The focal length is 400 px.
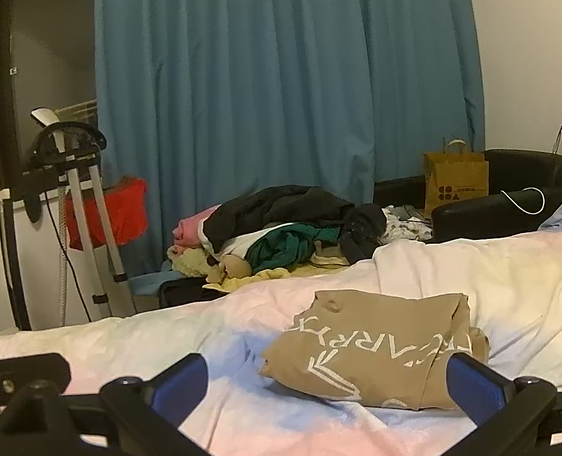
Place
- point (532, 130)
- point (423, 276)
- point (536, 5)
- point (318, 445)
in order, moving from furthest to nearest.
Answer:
point (532, 130), point (536, 5), point (423, 276), point (318, 445)

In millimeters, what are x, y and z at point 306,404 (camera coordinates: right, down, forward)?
(24, 190, 409)

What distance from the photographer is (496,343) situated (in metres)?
0.435

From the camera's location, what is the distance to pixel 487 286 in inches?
22.18

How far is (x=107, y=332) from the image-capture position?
63.8cm

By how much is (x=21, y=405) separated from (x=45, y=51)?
2078mm

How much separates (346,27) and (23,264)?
1.769m

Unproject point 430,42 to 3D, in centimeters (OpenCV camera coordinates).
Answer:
(67.3, -88.8, 166.9)

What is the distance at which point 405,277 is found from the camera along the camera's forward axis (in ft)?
2.072

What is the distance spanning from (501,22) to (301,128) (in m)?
1.068

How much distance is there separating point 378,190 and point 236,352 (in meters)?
1.308

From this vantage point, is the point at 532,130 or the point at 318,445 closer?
the point at 318,445

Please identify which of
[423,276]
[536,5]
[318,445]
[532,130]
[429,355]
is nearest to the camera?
[318,445]

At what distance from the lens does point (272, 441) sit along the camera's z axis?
1.176 ft

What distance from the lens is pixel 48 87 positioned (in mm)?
1629

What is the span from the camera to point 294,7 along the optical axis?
5.097 feet

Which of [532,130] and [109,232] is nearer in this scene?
[109,232]

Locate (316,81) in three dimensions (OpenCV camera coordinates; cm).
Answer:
(13.7, -60.6, 159.4)

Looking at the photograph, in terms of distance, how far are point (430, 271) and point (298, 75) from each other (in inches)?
48.52

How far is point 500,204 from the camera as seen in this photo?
3.603ft

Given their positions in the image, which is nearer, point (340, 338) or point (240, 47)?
point (340, 338)

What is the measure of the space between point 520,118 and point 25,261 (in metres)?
2.318

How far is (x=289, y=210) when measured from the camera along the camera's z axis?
4.257 ft
